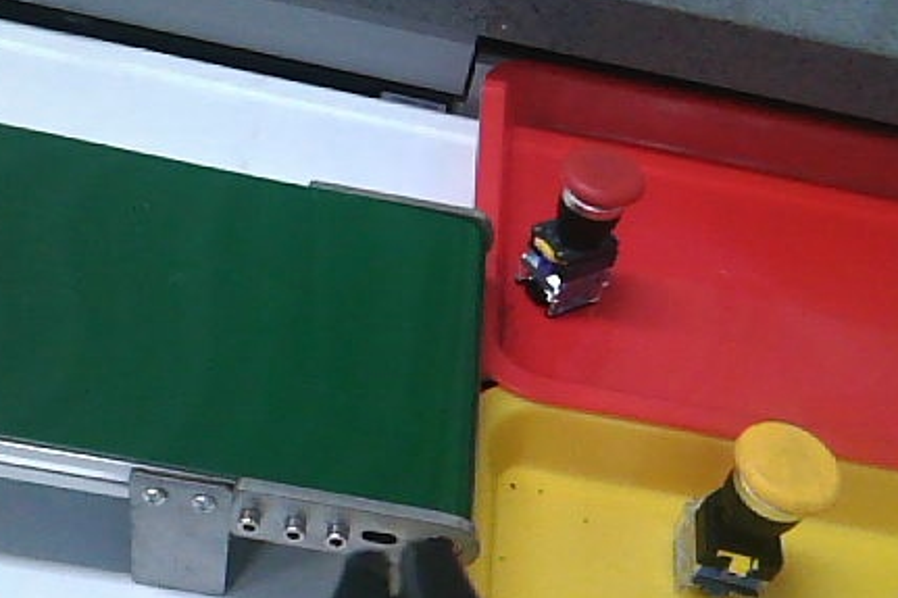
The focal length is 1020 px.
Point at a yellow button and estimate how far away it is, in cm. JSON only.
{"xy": [788, 478], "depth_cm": 35.5}
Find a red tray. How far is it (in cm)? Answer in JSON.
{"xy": [857, 284], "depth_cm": 55.1}
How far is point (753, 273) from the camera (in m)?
0.544
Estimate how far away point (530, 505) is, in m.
0.422
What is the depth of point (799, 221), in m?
0.580
